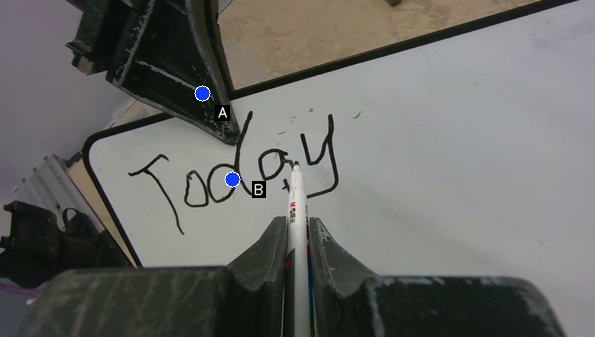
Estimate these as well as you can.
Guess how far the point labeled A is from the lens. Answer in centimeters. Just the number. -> 19.8
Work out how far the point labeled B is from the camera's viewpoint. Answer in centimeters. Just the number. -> 23.1
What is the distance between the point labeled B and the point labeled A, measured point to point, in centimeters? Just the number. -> 6.6
